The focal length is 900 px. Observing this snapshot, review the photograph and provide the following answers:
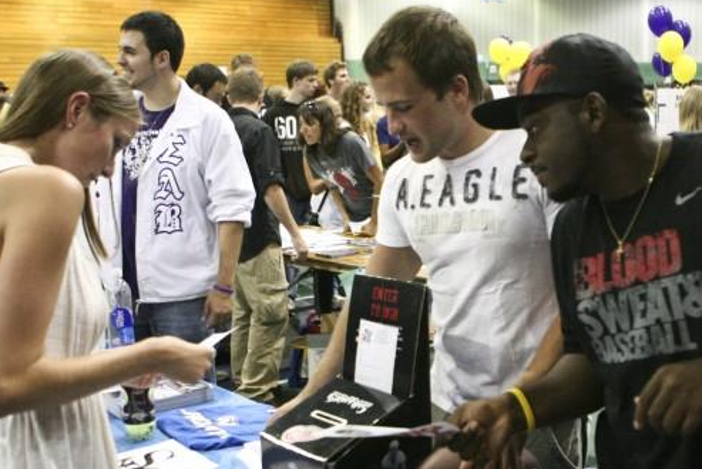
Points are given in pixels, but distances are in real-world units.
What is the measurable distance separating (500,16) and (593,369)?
70.5 feet

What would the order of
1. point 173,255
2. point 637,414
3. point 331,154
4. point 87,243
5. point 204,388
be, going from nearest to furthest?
1. point 637,414
2. point 87,243
3. point 204,388
4. point 173,255
5. point 331,154

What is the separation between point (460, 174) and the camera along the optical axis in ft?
6.33

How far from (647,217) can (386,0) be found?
1994 cm

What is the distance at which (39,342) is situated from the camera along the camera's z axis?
1308 mm

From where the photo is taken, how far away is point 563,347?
159 centimetres

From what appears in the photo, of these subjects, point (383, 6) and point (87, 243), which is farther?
point (383, 6)

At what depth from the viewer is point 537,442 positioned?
1889 millimetres

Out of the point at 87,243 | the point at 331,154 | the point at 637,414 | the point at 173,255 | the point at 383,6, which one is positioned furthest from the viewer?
the point at 383,6

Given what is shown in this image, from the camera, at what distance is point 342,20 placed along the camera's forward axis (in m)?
21.2

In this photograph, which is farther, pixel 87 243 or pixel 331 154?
pixel 331 154

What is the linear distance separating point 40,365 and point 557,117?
823mm

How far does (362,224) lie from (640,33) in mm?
17463

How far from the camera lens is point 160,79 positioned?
321 centimetres

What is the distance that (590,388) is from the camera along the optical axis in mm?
1510

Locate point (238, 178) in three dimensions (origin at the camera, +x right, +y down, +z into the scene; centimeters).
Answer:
(-38, -19, 324)

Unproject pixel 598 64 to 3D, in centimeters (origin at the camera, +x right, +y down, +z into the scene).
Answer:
(37, -26, 133)

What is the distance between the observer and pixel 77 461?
1.44 meters

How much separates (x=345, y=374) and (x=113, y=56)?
1704 centimetres

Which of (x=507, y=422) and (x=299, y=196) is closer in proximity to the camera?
(x=507, y=422)

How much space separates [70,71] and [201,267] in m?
1.84

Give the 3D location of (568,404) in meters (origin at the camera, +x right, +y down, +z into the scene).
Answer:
(0.37, 0.29, 1.50)

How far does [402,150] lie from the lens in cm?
482
